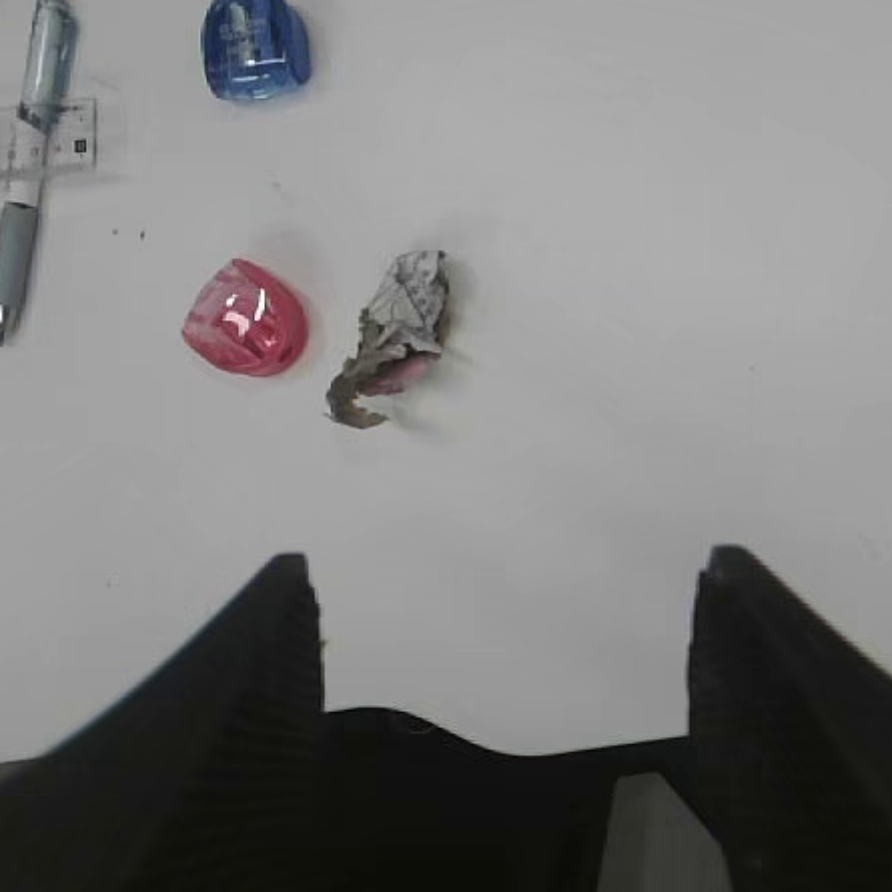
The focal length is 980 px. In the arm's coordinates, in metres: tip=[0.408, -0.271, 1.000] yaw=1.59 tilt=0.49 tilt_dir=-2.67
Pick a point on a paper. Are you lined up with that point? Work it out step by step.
Paper: pixel (399, 325)
Where the gripper would land: (633, 452)
Gap right in the image: about -0.079 m
Gap up in the image: about 0.044 m
Image right, in the arm's axes = (cos(yaw), sin(yaw)) = (cos(1.59), sin(1.59)) = (-0.019, 1.000)
Image up, in the arm's axes = (-sin(yaw), cos(yaw)) = (-1.000, -0.019)
Move = gap right * image right + gap up * image up = -0.079 * (-0.019, 1.000) + 0.044 * (-1.000, -0.019) = (-0.042, -0.080) m
New position = tip + move = (0.408, -0.271) + (-0.042, -0.080) = (0.366, -0.351) m
Length of the move = sqrt((-0.042)^2 + (-0.080)^2) = 0.090 m
Lined up (within 0.02 m)? 0.090 >= 0.02, so no
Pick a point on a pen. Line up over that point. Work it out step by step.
Pen: pixel (49, 61)
Where the gripper would land: (633, 452)
Gap right in the image: about -0.226 m
Gap up in the image: about 0.149 m
Image right, in the arm's axes = (cos(yaw), sin(yaw)) = (cos(1.59), sin(1.59)) = (-0.019, 1.000)
Image up, in the arm's axes = (-sin(yaw), cos(yaw)) = (-1.000, -0.019)
Move = gap right * image right + gap up * image up = -0.226 * (-0.019, 1.000) + 0.149 * (-1.000, -0.019) = (-0.145, -0.229) m
New position = tip + move = (0.408, -0.271) + (-0.145, -0.229) = (0.263, -0.500) m
Length of the move = sqrt((-0.145)^2 + (-0.229)^2) = 0.271 m
Lined up before moving (within 0.02 m)? 0.271 >= 0.02, so no
